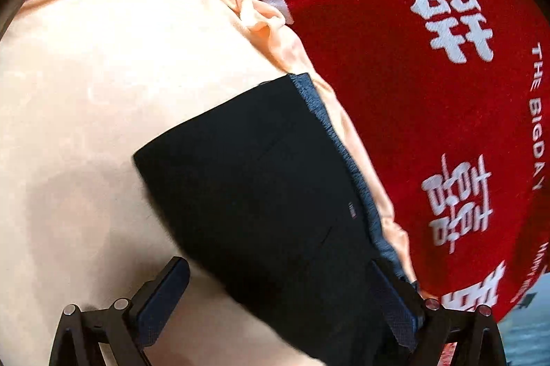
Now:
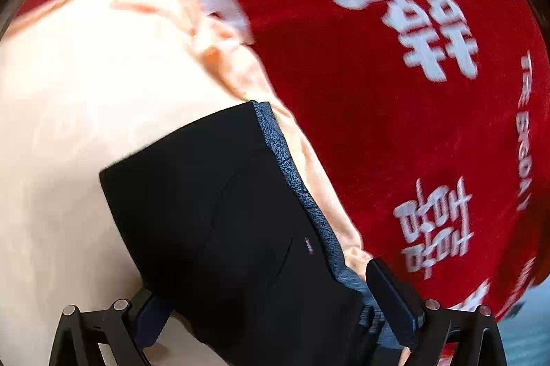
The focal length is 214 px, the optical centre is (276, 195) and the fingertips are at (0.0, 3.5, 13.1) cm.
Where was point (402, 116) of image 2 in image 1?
[430, 94]
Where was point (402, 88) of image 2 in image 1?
[428, 68]
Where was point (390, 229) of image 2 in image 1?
[418, 202]
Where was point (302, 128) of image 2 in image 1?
[340, 102]
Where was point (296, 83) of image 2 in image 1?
[334, 61]
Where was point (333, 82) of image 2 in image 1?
[368, 61]
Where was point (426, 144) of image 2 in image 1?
[450, 121]
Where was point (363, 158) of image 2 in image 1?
[396, 132]
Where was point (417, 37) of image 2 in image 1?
[440, 23]
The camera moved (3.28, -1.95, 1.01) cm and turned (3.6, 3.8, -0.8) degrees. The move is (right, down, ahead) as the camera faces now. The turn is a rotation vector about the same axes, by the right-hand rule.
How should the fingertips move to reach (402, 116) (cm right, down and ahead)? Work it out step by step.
In image 1: (430, 94)
Lens distortion: too large to triangulate
Depth by eye ~ 19.4 cm
Right of the camera ~ 13.8 cm
Down from the camera ~ -8.7 cm
Offset = (right, down, depth) - fingertips = (13.8, -8.7, 19.4) - (0.0, 3.5, 13.1) = (13.8, -12.2, 6.3) cm
Between the fingers? no
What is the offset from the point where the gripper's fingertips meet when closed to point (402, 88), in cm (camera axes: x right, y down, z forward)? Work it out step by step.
In image 1: (428, 68)
Lens distortion: too large to triangulate
Depth by eye ~ 17.7 cm
Right of the camera ~ 13.3 cm
Down from the camera ~ -11.3 cm
Offset = (right, down, depth) - fingertips = (13.3, -11.3, 17.7) - (0.0, 3.5, 13.1) = (13.3, -14.8, 4.6) cm
Between the fingers? no
